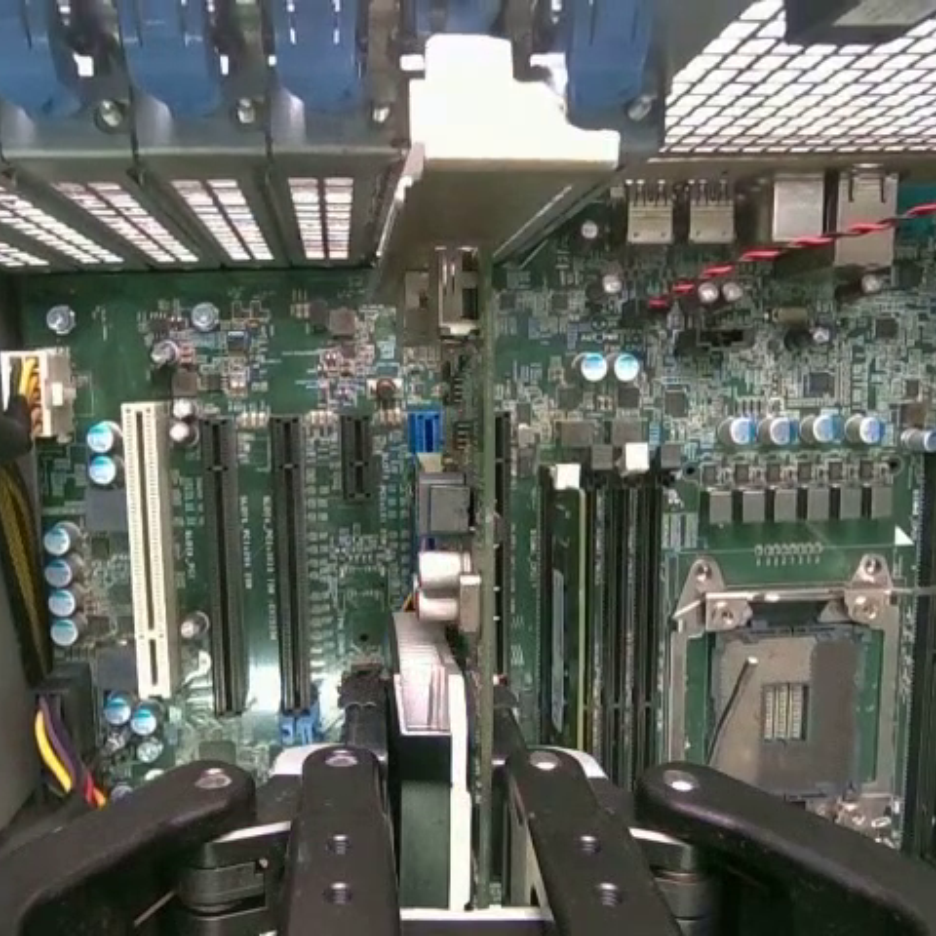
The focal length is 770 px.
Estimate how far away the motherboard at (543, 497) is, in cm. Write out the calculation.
Real span ≈ 28.1 cm
Opposite edges: (38, 465), (933, 523)
Apparent span = sqrt((933 - 38)^2 + (523 - 465)^2) = 897 px
Depth = focal length * real span / apparent span = 770 * 28.1 / 897 = 24.1 cm
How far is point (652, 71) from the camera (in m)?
0.12
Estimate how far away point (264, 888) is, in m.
0.10
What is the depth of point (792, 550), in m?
0.24
